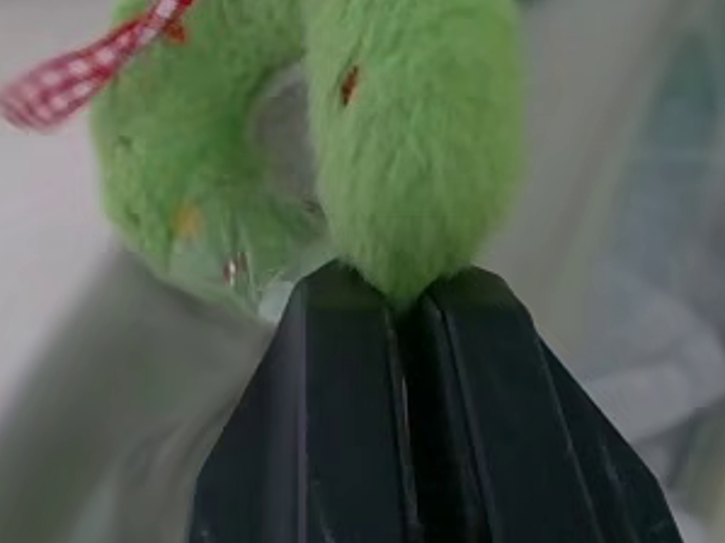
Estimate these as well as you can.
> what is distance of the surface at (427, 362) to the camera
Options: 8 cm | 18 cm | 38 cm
8 cm
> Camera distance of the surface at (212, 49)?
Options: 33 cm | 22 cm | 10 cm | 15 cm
10 cm
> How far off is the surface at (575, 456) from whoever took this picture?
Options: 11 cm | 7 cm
7 cm
